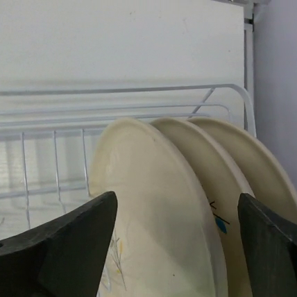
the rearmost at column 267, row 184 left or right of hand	Right
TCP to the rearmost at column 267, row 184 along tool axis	2 cm
